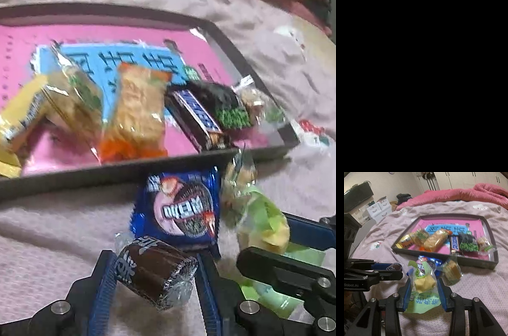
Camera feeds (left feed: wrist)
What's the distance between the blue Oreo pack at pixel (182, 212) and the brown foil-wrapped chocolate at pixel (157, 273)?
The straight-line distance between the blue Oreo pack at pixel (182, 212) and the brown foil-wrapped chocolate at pixel (157, 273) is 2.8 inches.
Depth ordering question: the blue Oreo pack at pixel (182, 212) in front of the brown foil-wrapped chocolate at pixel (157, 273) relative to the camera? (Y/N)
N.
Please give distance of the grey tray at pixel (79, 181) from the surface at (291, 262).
The straight-line distance between the grey tray at pixel (79, 181) and the surface at (291, 262) is 5.1 inches.
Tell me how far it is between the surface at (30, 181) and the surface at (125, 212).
distance from the surface at (30, 181) to the surface at (125, 212) is roughly 2.7 inches
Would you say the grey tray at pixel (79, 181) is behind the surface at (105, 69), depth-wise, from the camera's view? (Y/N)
N.
